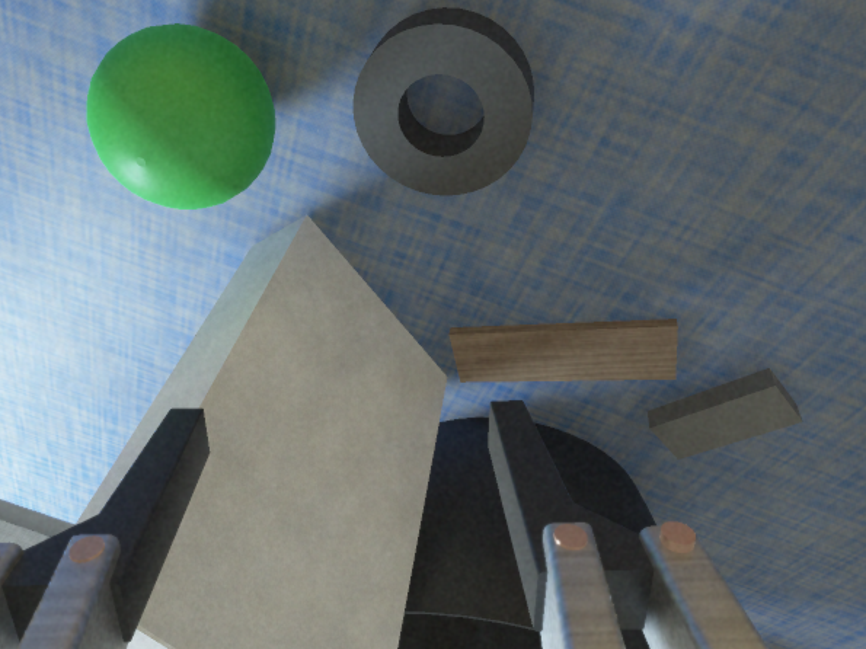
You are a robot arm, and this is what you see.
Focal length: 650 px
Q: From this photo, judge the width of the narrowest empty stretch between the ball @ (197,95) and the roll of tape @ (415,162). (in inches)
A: approximately 1 inch
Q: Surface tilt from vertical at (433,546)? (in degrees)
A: approximately 6°
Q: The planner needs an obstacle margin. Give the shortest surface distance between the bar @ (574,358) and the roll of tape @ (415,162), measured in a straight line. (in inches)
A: approximately 3 inches
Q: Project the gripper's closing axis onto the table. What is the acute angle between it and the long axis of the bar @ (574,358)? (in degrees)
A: approximately 12°
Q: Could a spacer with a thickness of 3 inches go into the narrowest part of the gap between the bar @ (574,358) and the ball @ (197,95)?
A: yes
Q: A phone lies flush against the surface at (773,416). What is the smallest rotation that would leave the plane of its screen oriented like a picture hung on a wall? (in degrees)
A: approximately 90°
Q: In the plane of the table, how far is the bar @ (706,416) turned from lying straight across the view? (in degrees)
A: approximately 40°
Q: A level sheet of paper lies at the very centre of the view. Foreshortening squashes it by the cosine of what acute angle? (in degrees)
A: approximately 43°
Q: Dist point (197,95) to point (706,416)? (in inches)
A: approximately 11 inches
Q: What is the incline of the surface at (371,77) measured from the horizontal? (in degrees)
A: approximately 0°
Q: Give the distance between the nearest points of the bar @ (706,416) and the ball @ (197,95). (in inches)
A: approximately 9 inches
